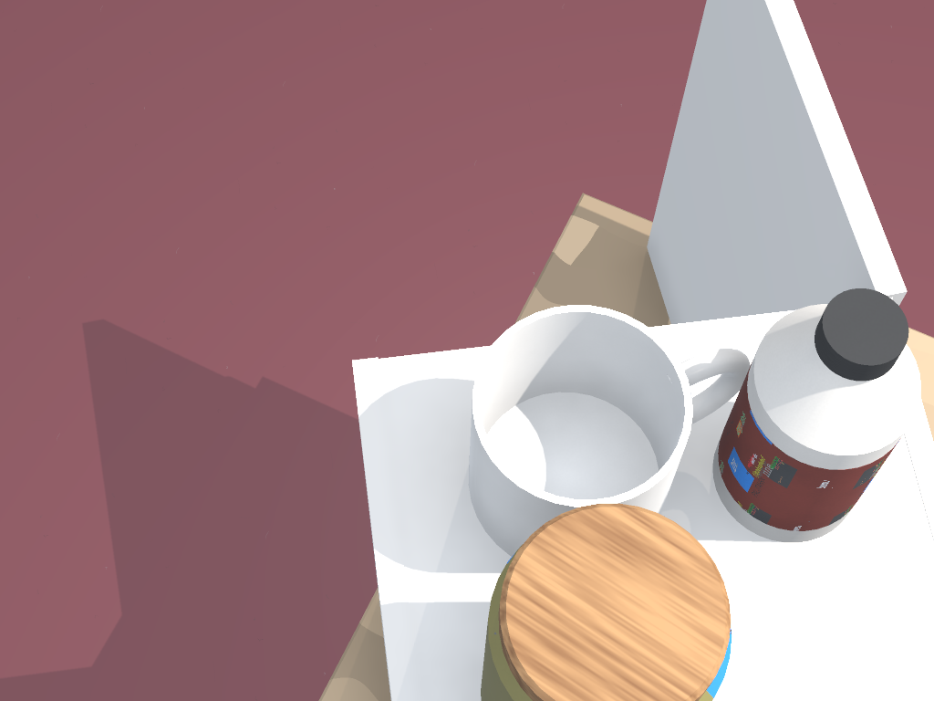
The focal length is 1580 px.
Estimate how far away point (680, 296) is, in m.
1.063
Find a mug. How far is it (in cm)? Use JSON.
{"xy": [583, 417], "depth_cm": 68.1}
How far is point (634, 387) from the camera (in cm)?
65.6
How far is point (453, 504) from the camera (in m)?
0.667
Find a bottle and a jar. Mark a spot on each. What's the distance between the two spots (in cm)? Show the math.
Bottle: at (817, 416), depth ≈ 56.8 cm
Jar: at (607, 612), depth ≈ 51.7 cm
Offset in the image plane ≈ 10.1 cm
Depth offset = 56.8 - 51.7 = 5.1 cm
Distance = √(offset in the image plane² + depth offset²) = √(10.1² + 5.1²) = 11.3 cm
